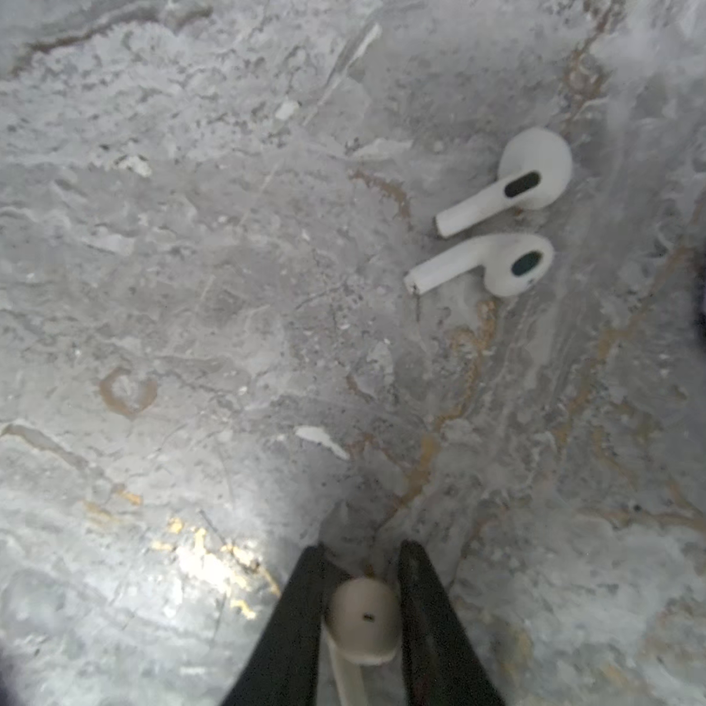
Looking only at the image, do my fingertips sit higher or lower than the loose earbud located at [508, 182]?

In the image, the fingertips appear lower than the loose earbud located at [508, 182].

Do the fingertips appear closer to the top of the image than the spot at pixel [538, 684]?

Yes.

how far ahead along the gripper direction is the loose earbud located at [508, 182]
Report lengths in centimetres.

About 2.9 cm along the axis.

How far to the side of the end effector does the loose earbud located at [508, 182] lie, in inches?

From here, 1.3 in right.

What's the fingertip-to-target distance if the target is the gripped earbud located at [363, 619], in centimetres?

Close to 1.1 cm.

